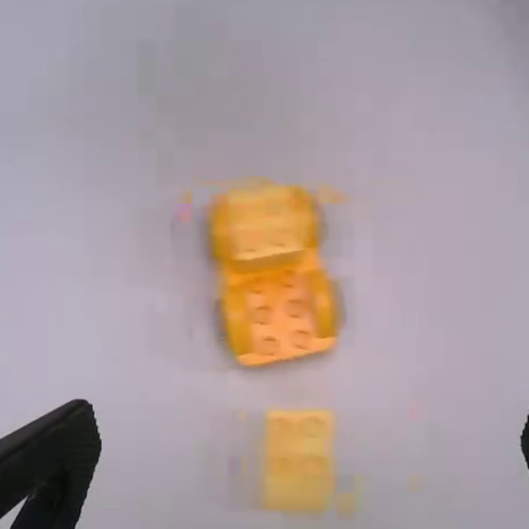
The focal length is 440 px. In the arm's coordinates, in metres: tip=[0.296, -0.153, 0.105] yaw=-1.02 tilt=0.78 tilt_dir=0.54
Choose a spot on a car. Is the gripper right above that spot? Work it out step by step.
Car: pixel (279, 296)
Spot straight below the gripper: (311, 415)
Gap right in the picture ~ -0.016 m
Gap up in the picture ~ 0.057 m
Picture right, in the arm's axes = (cos(yaw), sin(yaw)) = (cos(-1.02), sin(-1.02)) = (0.523, -0.852)
Picture up, in the arm's axes = (-sin(yaw), cos(yaw)) = (0.852, 0.523)
Move = gap right * picture right + gap up * picture up = -0.016 * (0.523, -0.852) + 0.057 * (0.852, 0.523) = (0.040, 0.043) m
New position = tip + move = (0.296, -0.153) + (0.040, 0.043) = (0.336, -0.110) m
Length of the move = sqrt(0.040**2 + 0.043**2) = 0.059 m
Lined up (within 0.02 m)? 0.059 >= 0.02, so no
